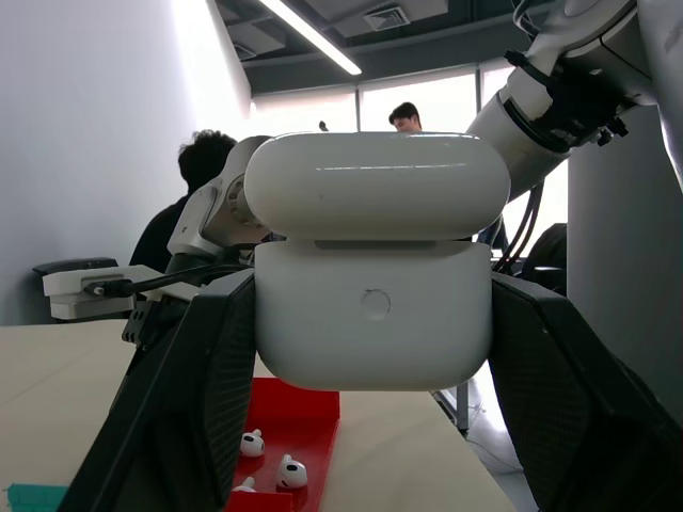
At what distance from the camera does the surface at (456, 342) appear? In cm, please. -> 8.4 centimetres
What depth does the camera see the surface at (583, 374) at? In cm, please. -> 6.0 centimetres
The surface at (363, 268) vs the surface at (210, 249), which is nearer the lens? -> the surface at (363, 268)
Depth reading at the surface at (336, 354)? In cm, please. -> 8.6 centimetres
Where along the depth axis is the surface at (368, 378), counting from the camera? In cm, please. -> 8.6 centimetres
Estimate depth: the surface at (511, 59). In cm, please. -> 29.3 centimetres
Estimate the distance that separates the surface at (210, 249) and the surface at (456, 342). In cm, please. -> 26.2 centimetres
